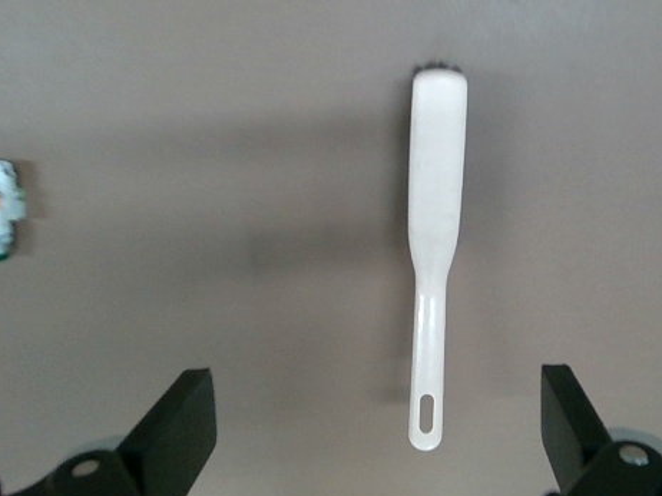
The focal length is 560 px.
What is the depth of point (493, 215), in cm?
45.7
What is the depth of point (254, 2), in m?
0.424
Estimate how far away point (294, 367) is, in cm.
49.3
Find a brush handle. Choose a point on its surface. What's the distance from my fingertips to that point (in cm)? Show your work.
Where the fingertips would meet: pixel (378, 376), depth: about 16.4 cm
Brush handle: pixel (437, 89), depth: about 38.7 cm
Forward = object depth - fingertip depth = 38.7 - 16.4 = 22.3 cm
Right of the fingertips: about 2.7 cm
Down from the fingertips: about -11.9 cm
Distance = sqrt(forward^2 + right^2 + down^2) = sqrt(22.3^2 + 2.7^2 + (-11.9)^2) = 25.4 cm
